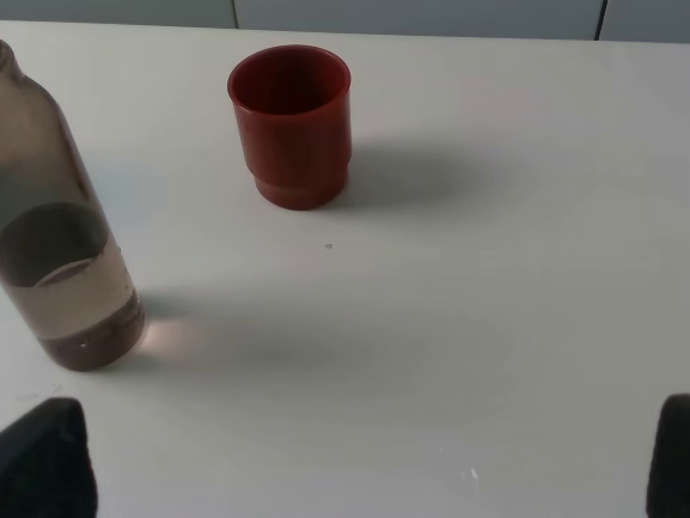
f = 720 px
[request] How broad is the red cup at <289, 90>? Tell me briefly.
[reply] 7.5 cm wide.
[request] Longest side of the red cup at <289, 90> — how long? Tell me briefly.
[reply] Roughly 11.3 cm at its longest.
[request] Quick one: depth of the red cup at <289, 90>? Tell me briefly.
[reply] Around 51.9 cm.
